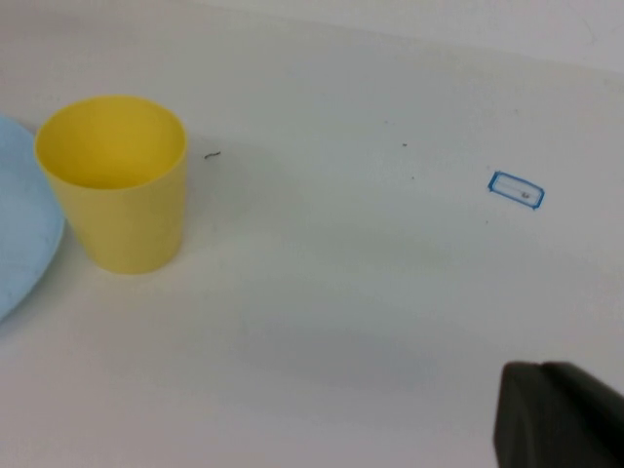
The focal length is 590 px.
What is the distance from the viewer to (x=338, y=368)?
338 mm

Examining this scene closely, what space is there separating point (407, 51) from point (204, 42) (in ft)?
0.631

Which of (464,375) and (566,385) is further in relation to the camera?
(464,375)

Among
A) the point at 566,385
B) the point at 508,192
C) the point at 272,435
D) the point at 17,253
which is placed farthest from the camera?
the point at 508,192

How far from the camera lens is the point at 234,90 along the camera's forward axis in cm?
50.3

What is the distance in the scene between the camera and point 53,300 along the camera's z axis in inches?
13.68

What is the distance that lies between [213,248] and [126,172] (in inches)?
2.83

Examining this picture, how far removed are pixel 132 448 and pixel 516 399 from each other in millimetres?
241

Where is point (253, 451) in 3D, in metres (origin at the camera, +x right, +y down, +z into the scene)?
(-0.025, 0.108, 0.302)

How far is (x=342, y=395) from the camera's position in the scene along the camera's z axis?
328 millimetres

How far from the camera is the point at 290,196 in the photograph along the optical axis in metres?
0.425

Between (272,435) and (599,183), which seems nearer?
(272,435)

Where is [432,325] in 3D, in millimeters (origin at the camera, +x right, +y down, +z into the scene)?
(79, 52, 365)

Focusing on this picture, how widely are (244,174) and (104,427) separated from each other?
205 millimetres

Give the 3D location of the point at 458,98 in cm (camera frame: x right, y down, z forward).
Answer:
(13.8, -12.7, 52.8)

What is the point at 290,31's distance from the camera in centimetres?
57.2

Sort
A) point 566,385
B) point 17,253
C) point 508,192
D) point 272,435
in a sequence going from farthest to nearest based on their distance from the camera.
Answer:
point 508,192
point 17,253
point 272,435
point 566,385

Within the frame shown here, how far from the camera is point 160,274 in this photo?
0.368 m

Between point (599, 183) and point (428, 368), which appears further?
point (599, 183)

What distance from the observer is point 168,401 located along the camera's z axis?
0.315 metres

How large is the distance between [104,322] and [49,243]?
0.067 meters

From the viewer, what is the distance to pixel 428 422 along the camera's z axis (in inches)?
12.70

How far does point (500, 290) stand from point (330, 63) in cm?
27.1
